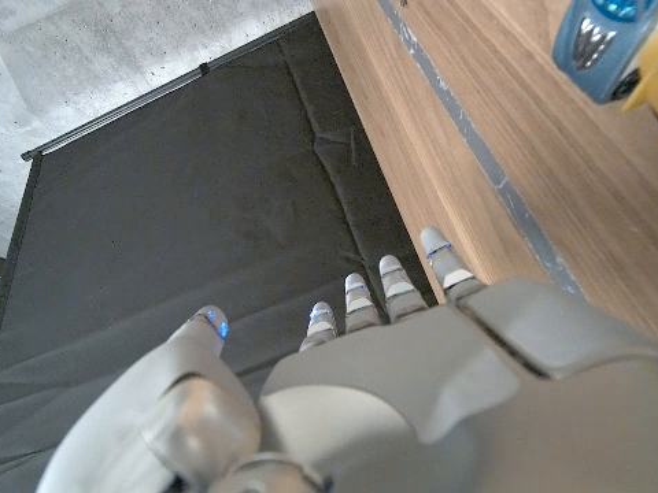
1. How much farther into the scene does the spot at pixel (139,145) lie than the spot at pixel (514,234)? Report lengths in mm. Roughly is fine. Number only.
560
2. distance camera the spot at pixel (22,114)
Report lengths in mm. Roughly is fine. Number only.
843
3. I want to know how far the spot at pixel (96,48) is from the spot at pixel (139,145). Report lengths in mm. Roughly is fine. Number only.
260
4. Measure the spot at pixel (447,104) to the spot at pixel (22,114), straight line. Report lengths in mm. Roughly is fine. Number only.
1171
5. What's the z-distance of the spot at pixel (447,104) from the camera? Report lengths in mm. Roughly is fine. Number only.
255
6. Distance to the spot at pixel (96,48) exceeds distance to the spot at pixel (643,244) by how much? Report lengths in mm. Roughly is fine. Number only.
646
